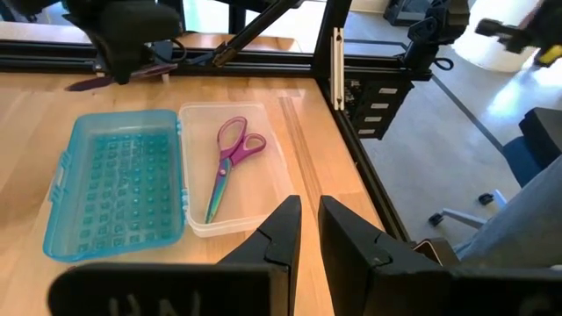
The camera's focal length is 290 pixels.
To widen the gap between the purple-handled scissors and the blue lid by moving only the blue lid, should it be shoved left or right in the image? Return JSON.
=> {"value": "left"}
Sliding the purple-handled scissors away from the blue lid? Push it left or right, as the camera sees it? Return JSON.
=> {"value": "right"}
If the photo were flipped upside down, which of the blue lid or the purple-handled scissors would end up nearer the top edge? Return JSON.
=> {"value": "the blue lid"}
